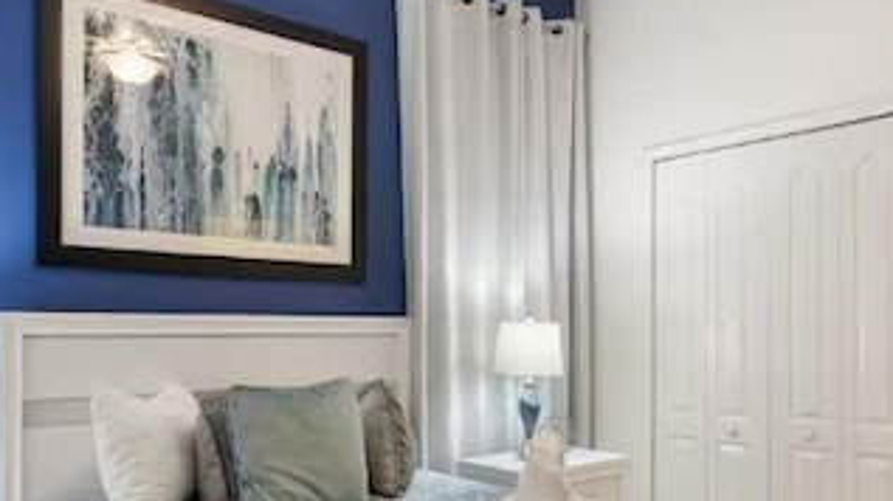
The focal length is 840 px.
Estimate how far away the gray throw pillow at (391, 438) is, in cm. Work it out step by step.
Endpoints: (381, 379), (395, 498)
Actual span ≈ 39.7 cm
Span in the image = √((395 − 381)² + (498 − 379)²) = 120 px
Depth = focal length × actual span / span in the image = 840 × 39.7 / 120 = 277.9 cm
